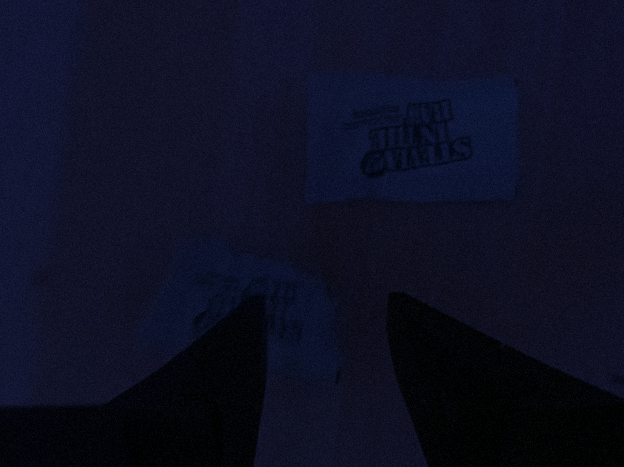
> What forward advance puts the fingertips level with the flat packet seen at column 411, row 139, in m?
Around 0.028 metres to go.
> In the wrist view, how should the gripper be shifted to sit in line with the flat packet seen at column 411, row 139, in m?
0.026 metres right and 0.038 metres up should do it.
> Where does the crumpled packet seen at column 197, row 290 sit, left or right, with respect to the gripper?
Left for the crumpled packet seen at column 197, row 290.
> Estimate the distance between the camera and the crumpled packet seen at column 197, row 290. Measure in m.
That's 0.127 metres.
